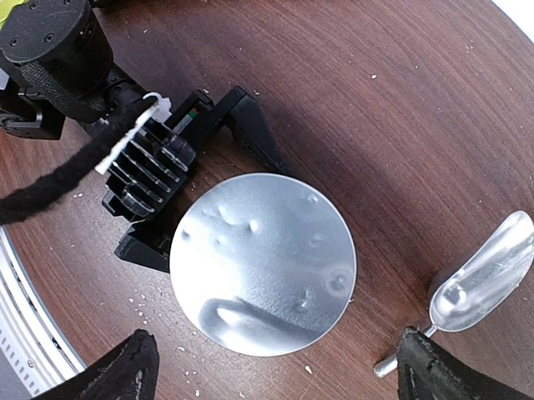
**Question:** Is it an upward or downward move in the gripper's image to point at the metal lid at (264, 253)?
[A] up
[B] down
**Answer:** A

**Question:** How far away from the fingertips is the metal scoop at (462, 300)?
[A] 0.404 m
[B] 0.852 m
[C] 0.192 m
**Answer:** C

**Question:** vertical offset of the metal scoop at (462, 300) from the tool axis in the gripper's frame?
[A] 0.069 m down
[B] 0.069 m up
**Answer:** A

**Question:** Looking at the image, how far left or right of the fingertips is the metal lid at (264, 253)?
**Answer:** 0.005 m to the left.

